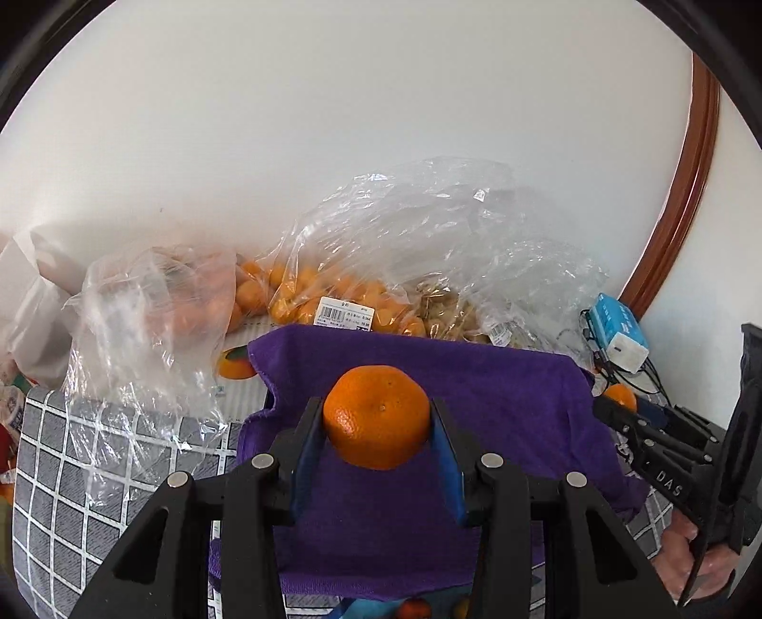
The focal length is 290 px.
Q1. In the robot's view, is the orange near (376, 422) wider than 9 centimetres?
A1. no

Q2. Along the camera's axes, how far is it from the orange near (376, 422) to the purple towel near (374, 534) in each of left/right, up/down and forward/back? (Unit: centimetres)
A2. left 0.1 centimetres, down 10.8 centimetres, forward 6.9 centimetres

